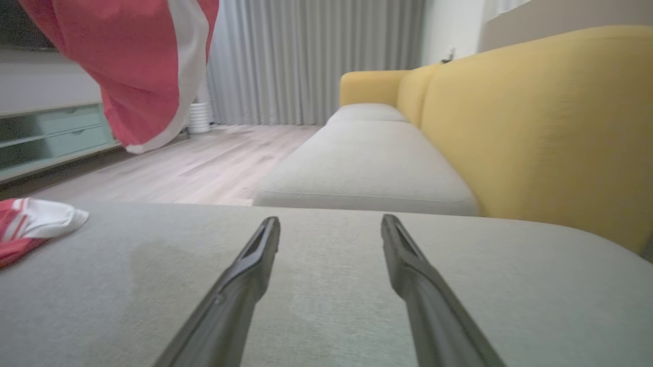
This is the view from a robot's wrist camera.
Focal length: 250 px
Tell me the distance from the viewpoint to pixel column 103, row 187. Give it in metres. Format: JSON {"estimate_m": 1.580}
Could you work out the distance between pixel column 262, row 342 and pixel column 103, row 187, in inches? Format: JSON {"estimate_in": 77.5}
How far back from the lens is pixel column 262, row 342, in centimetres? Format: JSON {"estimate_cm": 20.3}
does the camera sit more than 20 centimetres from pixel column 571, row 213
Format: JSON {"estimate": true}
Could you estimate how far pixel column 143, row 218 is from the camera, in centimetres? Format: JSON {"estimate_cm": 41.0}
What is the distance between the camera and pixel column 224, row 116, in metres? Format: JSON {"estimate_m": 3.729}
